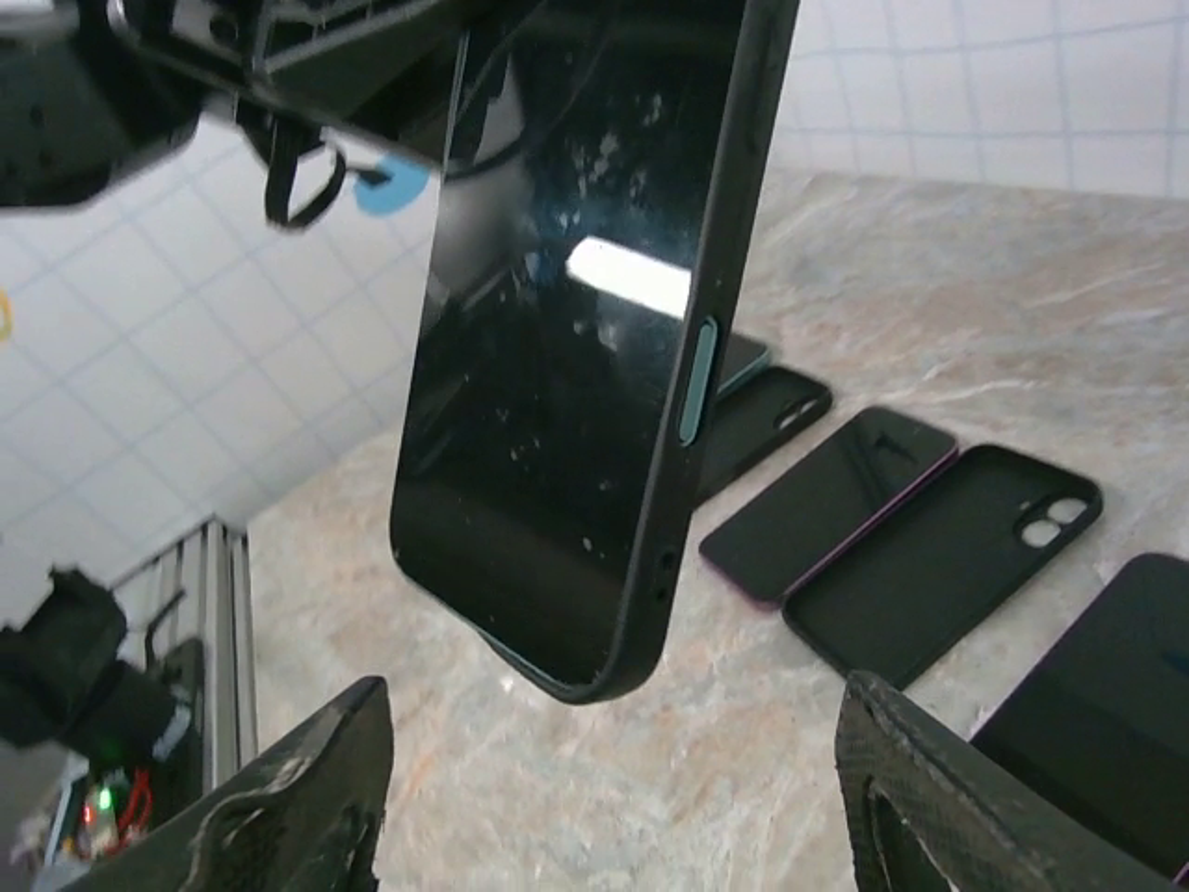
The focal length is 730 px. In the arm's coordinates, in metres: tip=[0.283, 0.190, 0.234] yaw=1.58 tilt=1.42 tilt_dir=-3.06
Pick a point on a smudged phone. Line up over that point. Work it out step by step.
Smudged phone: at (558, 335)
Going straight down, the gripper lands: below the picture
Gap right in the picture ~ 0.003 m
Gap up in the picture ~ 0.050 m
Picture right, in the arm's axes = (cos(yaw), sin(yaw)) = (cos(1.58), sin(1.58)) = (-0.009, 1.000)
Picture up, in the arm's axes = (-sin(yaw), cos(yaw)) = (-1.000, -0.009)
Move = gap right * picture right + gap up * picture up = 0.003 * (-0.009, 1.000) + 0.050 * (-1.000, -0.009) = (-0.050, 0.003) m
New position = tip + move = (0.283, 0.190) + (-0.050, 0.003) = (0.233, 0.193) m
Distance to move = sqrt((-0.050)**2 + 0.003**2) = 0.050 m
Lined up already (within 0.02 m)? 0.050 >= 0.02, so no
